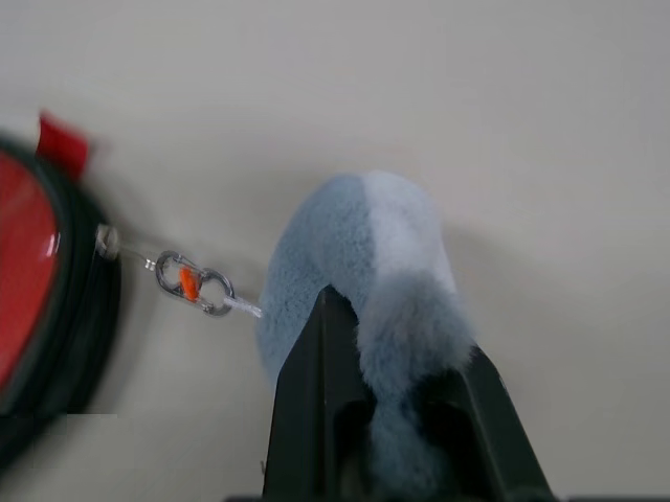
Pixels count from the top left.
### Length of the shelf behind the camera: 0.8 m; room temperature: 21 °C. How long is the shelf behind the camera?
The shelf behind the camera is 0.8 m long.

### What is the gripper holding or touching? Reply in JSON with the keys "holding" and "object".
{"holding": true, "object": "fuzzy blue-grey and white item"}

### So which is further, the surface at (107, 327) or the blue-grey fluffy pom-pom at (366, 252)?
surface at (107, 327)

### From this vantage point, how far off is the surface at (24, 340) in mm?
144

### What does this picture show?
It shows a black gripper grasping a fluffy blue-grey and white item that is linked by a small metal clip to a rounded red and dark object on a pale surface.

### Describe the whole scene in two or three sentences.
A black gripper reaches over a plain, pale surface and has hold of a soft, fuzzy blue-grey and white item. A small metal clip with a bit of orange on it joins the fuzzy item to a rounded red and dark-coloured object at the left edge. The red and dark object is blurry and only partly in view.

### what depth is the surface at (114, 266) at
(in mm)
172

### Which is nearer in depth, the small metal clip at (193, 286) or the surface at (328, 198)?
surface at (328, 198)

